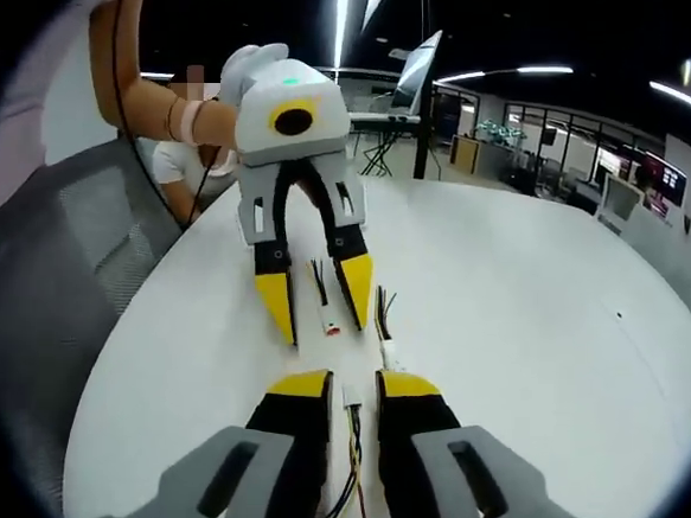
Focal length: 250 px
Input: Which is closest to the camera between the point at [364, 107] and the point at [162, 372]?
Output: the point at [162, 372]
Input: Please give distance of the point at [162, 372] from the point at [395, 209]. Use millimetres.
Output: 382 mm
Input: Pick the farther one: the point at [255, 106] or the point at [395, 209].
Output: the point at [395, 209]
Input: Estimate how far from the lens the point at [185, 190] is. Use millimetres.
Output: 630 mm
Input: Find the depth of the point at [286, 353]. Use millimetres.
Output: 162 mm
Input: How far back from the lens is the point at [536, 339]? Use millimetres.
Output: 169 mm
